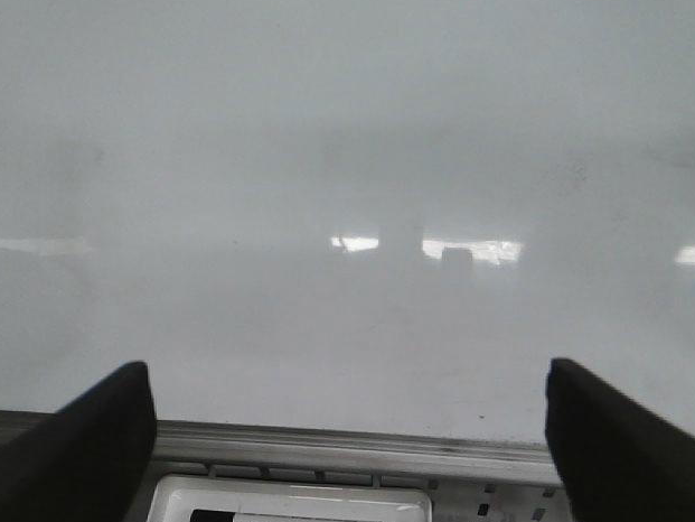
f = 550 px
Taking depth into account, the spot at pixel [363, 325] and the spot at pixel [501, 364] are 68 millimetres apart.
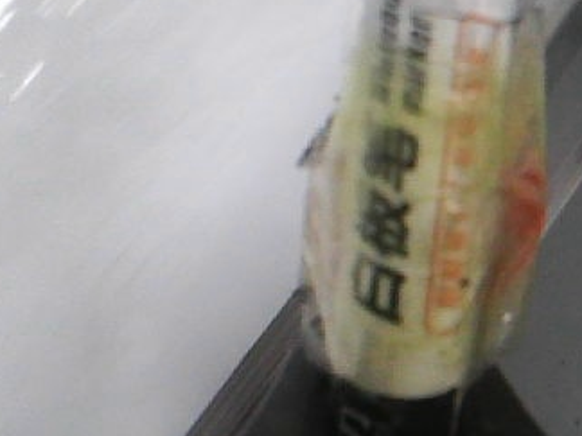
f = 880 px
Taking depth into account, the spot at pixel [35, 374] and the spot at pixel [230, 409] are 49 millimetres apart.
